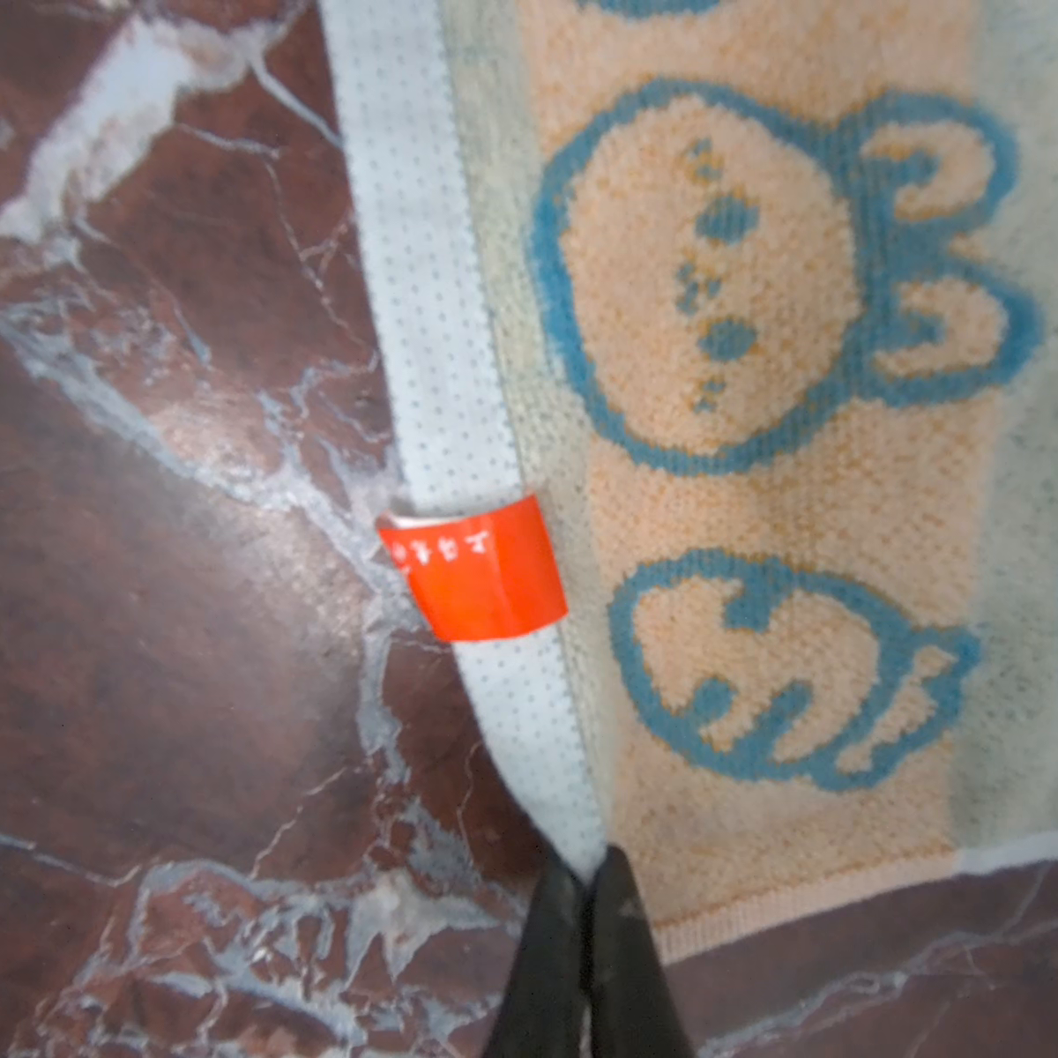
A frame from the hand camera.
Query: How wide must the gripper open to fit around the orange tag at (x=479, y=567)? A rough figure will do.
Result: About 2 cm.
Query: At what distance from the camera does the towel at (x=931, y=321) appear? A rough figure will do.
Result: About 9 cm.
